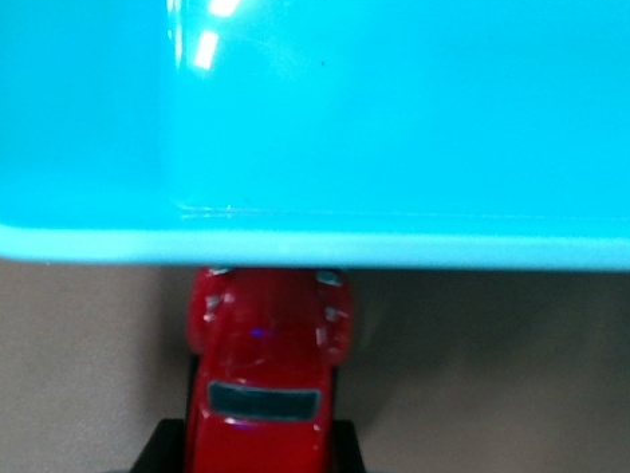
Input: Estimate depth: pixel x=496, y=91.
(A) 6.8 inches
(B) 12.0 inches
Output: (A)
Input: distance pixel x=496, y=91 and pixel x=390, y=181
(A) 3.5 inches
(B) 1.8 inches
(C) 13.3 inches
(D) 6.9 inches
Output: (B)
Input: Checking: how far is pixel x=89, y=417 from my camera right now?
(A) 4.4 inches
(B) 3.0 inches
(C) 9.0 inches
(D) 6.3 inches
Output: (D)
Input: What's the camera's distance to pixel x=390, y=181?
(A) 12.0 inches
(B) 21.8 inches
(C) 6.6 inches
(D) 3.7 inches
Output: (C)
Input: Camera-to-pixel x=555, y=389 range?
(A) 28.3 inches
(B) 3.4 inches
(C) 6.9 inches
(D) 14.0 inches
Output: (C)
